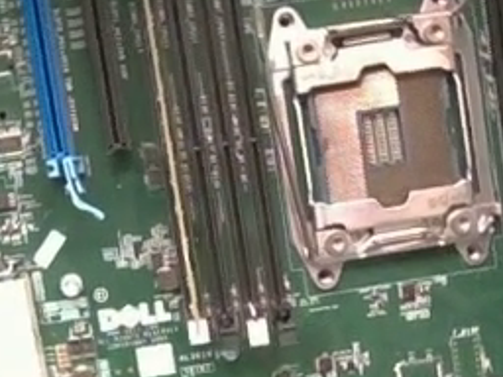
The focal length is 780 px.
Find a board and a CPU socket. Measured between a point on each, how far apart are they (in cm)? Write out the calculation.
Board: at (431, 336), depth ≈ 29.1 cm
CPU socket: at (378, 105), depth ≈ 28.3 cm
Offset across the image ≈ 8.9 cm
Depth offset = 29.1 − 28.3 = 0.8 cm
Distance = √(offset across the image² + depth offset²) = √(8.9² + 0.8²) = 8.9 cm
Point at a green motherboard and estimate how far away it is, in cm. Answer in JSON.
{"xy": [99, 160], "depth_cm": 28.6}
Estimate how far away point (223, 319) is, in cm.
28.3
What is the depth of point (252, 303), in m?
0.28
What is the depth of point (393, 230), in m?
0.28
